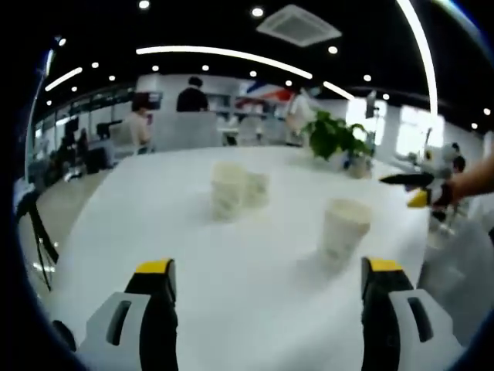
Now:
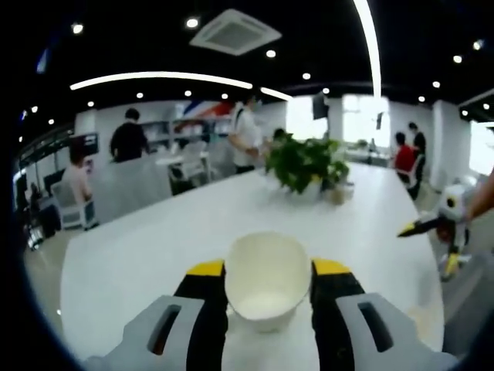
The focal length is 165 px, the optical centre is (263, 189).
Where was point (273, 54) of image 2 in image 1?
[335, 51]
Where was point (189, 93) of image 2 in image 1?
[254, 73]
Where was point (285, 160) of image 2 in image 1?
[316, 130]
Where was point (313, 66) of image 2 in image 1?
[375, 70]
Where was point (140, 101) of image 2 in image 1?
[205, 73]
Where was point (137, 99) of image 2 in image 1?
[202, 71]
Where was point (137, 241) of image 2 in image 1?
[186, 162]
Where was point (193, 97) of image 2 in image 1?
[257, 78]
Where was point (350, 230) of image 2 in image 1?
[353, 191]
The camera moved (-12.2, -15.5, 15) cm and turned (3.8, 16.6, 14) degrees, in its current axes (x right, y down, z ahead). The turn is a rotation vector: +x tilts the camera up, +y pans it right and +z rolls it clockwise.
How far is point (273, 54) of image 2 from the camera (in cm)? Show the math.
Same point in image 1: (335, 51)
Lens distortion: too large to triangulate
Estimated depth ~ 213.1 cm
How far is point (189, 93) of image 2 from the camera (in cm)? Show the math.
Same point in image 1: (254, 73)
Lens distortion: too large to triangulate
Estimated depth ~ 433.1 cm
